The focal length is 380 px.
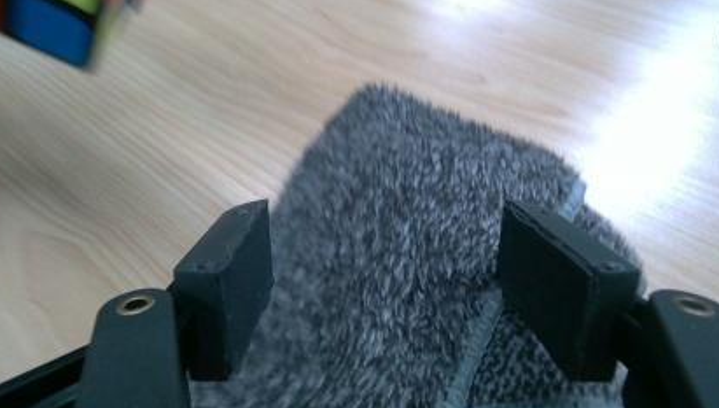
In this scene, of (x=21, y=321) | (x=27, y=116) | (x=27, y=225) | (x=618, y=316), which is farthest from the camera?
(x=27, y=116)

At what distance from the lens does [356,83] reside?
225mm

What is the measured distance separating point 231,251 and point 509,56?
0.778 ft

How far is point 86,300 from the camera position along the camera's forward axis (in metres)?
0.14

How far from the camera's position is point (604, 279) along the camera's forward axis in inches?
2.63

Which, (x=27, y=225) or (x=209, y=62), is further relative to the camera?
(x=209, y=62)

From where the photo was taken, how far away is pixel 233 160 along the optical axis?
0.18m

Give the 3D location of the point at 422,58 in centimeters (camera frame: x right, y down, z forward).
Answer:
(4.0, -9.3, 24.3)

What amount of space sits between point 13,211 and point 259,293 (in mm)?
149

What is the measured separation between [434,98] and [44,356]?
20.8 cm

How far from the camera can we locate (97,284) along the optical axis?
0.471 feet

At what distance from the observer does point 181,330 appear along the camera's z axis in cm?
6.2

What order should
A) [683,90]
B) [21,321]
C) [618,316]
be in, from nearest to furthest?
[618,316], [21,321], [683,90]

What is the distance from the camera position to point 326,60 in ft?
0.79

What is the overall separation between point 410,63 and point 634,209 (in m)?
0.14

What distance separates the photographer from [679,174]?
18.7cm

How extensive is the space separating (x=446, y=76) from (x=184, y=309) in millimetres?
209

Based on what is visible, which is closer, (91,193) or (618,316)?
(618,316)

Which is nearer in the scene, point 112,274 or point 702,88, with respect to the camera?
point 112,274

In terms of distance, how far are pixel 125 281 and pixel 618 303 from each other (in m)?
0.16

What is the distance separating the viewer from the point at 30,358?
0.415 ft

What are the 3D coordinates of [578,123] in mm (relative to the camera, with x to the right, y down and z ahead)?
(119, -44, 208)

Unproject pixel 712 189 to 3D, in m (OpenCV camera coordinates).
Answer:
(0.167, -0.007, 0.181)
